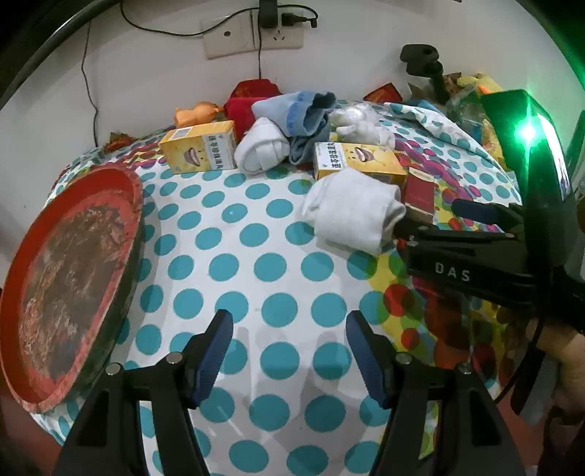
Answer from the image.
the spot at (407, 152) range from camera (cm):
25.6
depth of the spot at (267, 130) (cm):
19.3
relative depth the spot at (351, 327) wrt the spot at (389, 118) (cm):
-21.8
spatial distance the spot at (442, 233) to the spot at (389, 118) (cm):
32.1
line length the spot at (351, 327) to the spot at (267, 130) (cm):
18.5
